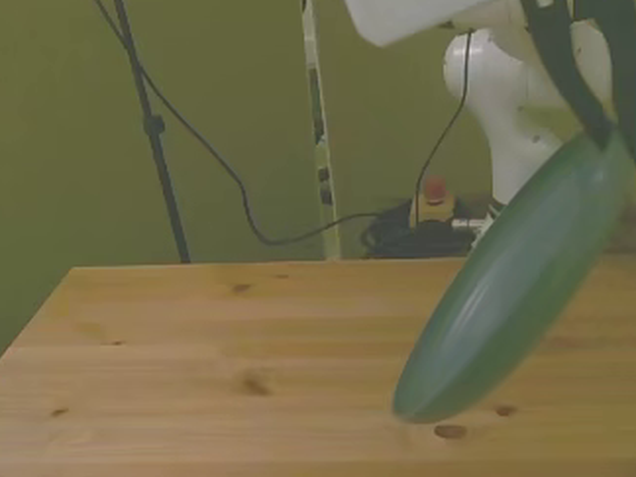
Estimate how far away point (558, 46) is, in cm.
35.7
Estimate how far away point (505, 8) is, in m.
0.755
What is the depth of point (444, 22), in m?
0.779
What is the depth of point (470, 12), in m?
0.763
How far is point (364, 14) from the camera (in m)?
0.356
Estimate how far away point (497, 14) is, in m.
0.764
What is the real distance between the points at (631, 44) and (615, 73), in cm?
1.4
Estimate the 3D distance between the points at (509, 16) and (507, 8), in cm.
1.5
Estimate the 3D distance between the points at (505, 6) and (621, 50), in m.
0.438
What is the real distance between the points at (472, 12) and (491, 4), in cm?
2.2
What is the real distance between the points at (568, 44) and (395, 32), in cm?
8.1
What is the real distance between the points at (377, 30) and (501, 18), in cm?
45.9
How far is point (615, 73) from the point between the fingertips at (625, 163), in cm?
4.6
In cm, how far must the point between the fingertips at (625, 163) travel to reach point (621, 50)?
5.6
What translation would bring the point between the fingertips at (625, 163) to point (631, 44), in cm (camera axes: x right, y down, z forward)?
-0.6, -4.9, -3.0
